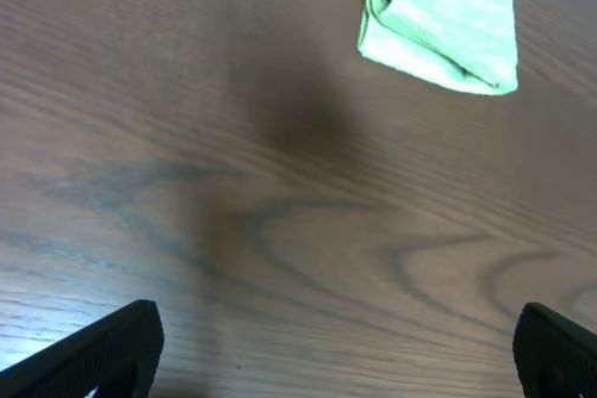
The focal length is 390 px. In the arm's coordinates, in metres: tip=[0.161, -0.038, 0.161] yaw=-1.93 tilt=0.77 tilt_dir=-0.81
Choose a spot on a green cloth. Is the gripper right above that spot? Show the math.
Green cloth: at (439, 11)
Spot straight below the gripper: (228, 289)
Gap right in the picture ≈ 0.154 m
Gap up in the picture ≈ 0.228 m
Picture right, in the arm's axes = (cos(yaw), sin(yaw)) = (cos(-1.93), sin(-1.93)) = (-0.352, -0.936)
Picture up, in the arm's axes = (-sin(yaw), cos(yaw)) = (0.936, -0.352)
Move = gap right × picture right + gap up × picture up = 0.154 × (-0.352, -0.936) + 0.228 × (0.936, -0.352) = (0.159, -0.224) m
Goal = tip + move = (0.161, -0.038) + (0.159, -0.224) = (0.320, -0.262) m
Length of the move = √(0.159² + (-0.224)²) = 0.275 m
Lined up (within 0.02 m)? 0.275 ≥ 0.02, so no
